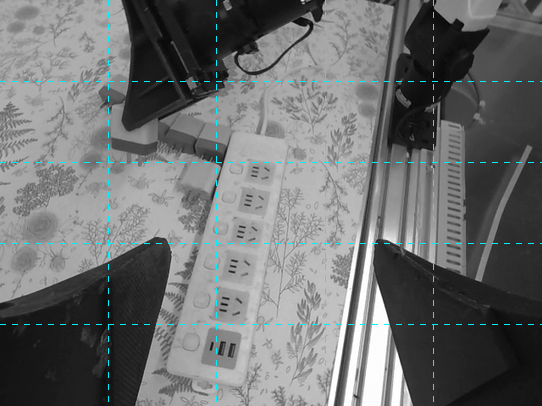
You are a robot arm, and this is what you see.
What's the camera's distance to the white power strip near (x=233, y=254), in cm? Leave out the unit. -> 37.2
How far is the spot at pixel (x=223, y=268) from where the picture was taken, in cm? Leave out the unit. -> 36.3
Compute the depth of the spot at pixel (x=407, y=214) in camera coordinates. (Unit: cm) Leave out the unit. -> 44.2
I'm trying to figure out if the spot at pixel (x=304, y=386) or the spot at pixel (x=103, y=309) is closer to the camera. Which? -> spot at pixel (x=103, y=309)
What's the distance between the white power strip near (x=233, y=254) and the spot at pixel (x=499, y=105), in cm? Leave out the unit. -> 50.4
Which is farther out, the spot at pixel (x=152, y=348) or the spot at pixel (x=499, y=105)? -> spot at pixel (x=499, y=105)
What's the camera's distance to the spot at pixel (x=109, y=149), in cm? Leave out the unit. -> 46.1
